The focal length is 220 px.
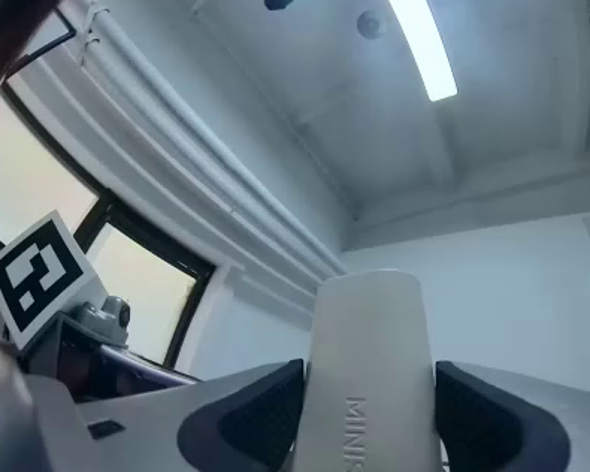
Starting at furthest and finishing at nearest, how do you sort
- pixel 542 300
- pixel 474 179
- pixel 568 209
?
pixel 474 179
pixel 568 209
pixel 542 300

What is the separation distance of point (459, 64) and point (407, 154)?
3.688 ft

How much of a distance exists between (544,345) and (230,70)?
3601 mm

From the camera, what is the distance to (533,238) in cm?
117.4

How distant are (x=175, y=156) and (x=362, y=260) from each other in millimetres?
1941

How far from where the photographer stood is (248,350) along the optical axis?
5.663ft

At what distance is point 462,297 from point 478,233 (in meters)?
0.655

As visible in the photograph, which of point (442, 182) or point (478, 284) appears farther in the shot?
point (442, 182)

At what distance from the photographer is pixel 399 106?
1995mm

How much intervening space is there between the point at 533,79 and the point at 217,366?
3.774 metres

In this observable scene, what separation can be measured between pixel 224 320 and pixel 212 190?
934 millimetres

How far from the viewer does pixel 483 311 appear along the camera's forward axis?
1.214m

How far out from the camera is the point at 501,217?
1.671m

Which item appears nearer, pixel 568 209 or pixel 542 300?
pixel 542 300

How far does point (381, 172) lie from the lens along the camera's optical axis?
2.660m

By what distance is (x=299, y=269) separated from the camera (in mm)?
2125

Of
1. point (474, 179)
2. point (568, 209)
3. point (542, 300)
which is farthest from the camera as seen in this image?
point (474, 179)

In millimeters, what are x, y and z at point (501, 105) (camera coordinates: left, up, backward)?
(-1989, 1433, -1519)

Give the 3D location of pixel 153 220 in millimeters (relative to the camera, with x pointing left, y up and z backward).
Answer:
(1093, 125, -1714)

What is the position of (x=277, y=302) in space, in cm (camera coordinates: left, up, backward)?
(17.8, -60.5, -207.5)

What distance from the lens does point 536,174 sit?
150.4cm

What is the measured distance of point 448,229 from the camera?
2025 millimetres
